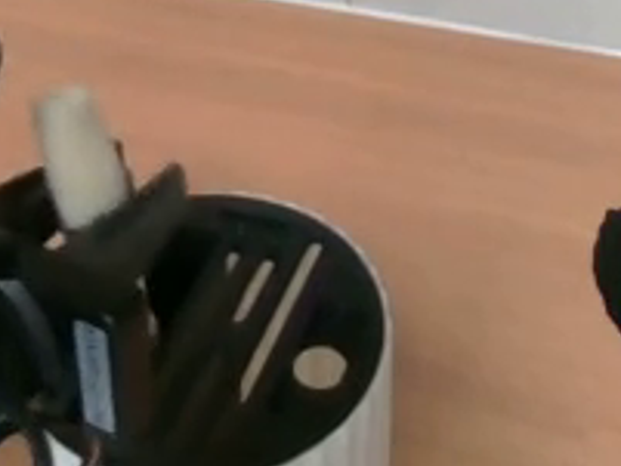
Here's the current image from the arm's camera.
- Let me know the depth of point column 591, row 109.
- 81.5 centimetres from the camera.
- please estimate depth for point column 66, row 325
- I'd say 30.7 centimetres.
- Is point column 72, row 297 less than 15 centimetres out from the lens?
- No
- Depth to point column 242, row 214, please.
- Depth: 45.0 centimetres.
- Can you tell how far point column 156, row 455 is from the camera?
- I'd say 37.2 centimetres.
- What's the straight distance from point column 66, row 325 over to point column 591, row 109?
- I get 59.6 centimetres.
